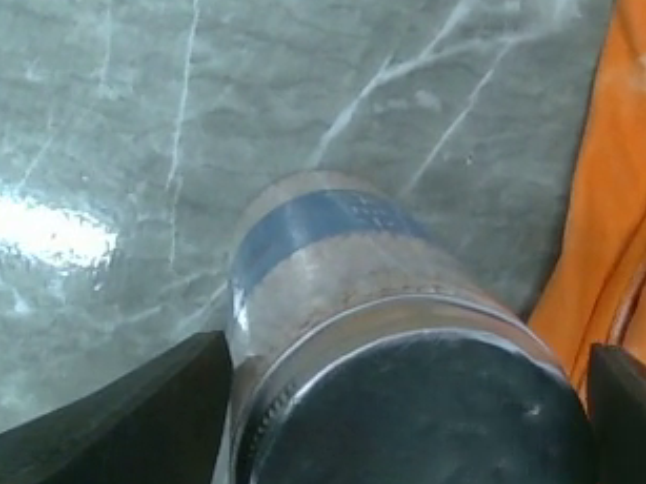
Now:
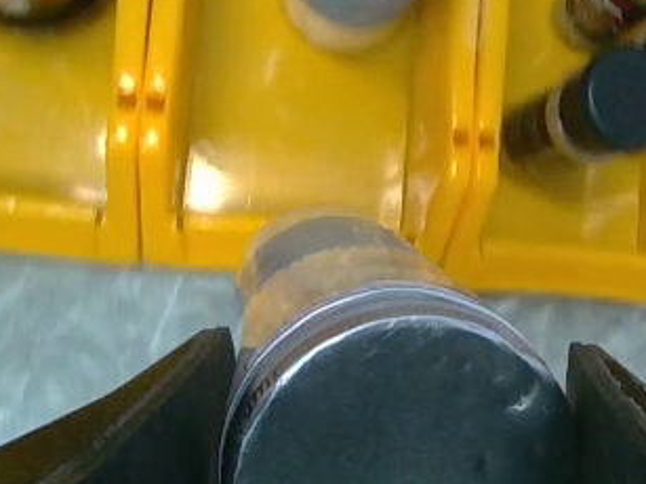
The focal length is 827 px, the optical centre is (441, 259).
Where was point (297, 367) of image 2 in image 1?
moved
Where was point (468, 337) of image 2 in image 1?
moved
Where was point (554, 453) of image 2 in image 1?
moved
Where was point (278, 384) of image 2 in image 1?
moved
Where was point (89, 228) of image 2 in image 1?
out of view
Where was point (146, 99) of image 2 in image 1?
out of view
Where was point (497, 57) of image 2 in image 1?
out of view
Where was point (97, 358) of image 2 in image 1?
out of view
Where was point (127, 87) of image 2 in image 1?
out of view
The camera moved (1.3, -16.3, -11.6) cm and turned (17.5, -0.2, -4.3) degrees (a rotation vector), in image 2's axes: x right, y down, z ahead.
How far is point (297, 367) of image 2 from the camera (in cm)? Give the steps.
Same point in image 1: it moved, so can't triangulate
Depth by eye ≈ 12.0 cm
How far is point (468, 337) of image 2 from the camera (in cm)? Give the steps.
Same point in image 1: it moved, so can't triangulate
Depth by eye ≈ 12.4 cm
